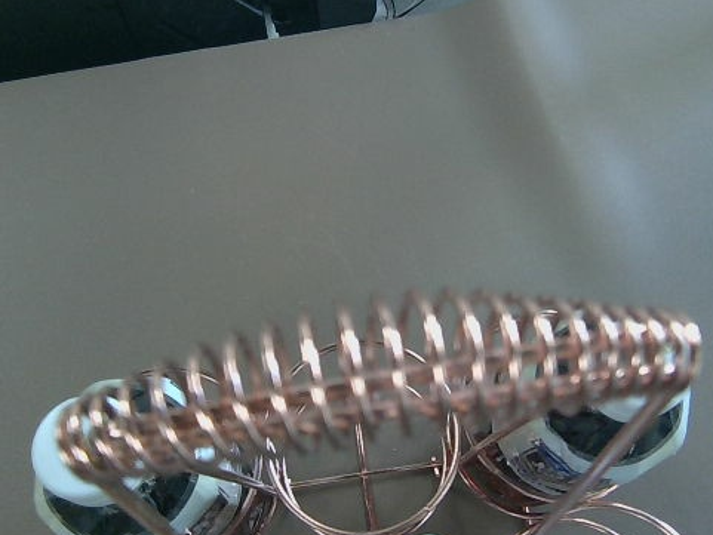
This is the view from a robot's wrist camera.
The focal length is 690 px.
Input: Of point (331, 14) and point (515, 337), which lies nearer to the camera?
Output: Depth-wise, of point (331, 14) and point (515, 337), the nearer is point (515, 337).
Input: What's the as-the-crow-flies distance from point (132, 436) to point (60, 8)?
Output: The direct distance between point (132, 436) and point (60, 8) works out to 0.514 m.
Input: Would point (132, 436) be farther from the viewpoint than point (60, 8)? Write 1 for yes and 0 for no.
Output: 0
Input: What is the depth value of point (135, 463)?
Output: The depth of point (135, 463) is 0.094 m.
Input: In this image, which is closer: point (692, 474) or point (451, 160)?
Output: The nearer to the camera, of point (692, 474) and point (451, 160), is point (692, 474).
